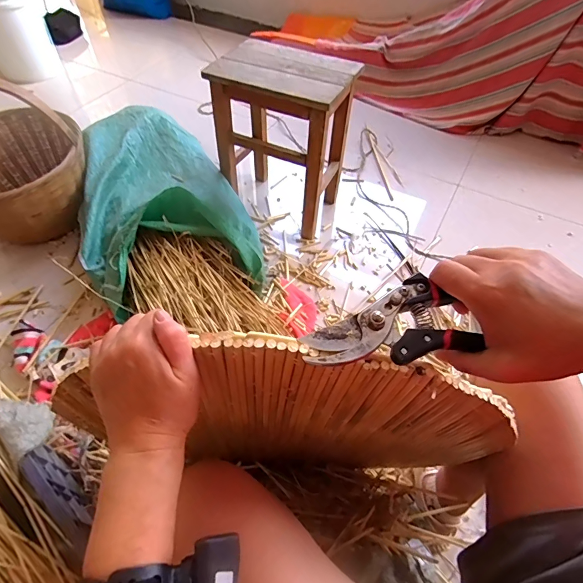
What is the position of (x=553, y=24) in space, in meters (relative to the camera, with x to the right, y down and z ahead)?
(0.967, -0.988, 1.412)

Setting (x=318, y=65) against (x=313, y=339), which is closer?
(x=313, y=339)

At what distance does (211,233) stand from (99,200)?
1.213 feet

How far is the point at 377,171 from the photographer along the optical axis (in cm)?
147.3

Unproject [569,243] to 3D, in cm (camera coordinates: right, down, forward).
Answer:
(95.8, -16.7, 131.8)

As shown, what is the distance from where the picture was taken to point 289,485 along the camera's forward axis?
2.259ft

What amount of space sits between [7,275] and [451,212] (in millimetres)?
1446

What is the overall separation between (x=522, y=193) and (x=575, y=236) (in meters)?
0.24

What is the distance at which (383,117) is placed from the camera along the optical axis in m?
1.74

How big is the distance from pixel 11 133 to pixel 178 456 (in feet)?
4.67

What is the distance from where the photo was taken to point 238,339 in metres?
0.29

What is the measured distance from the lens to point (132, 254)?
1.00 meters

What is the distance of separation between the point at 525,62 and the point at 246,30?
1671 mm

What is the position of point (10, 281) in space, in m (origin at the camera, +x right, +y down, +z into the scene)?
(-0.821, -0.030, 1.117)

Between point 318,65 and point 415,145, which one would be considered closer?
point 318,65

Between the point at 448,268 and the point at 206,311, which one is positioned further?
the point at 206,311

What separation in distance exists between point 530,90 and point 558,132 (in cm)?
22.4

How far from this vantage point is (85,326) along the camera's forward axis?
3.241ft

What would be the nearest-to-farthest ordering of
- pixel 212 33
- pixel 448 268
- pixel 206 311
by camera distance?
pixel 448 268, pixel 206 311, pixel 212 33

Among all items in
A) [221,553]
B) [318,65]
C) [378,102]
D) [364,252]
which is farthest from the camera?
[378,102]

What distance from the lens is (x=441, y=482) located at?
0.65m

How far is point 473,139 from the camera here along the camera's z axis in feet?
5.60

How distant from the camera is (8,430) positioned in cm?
57.9
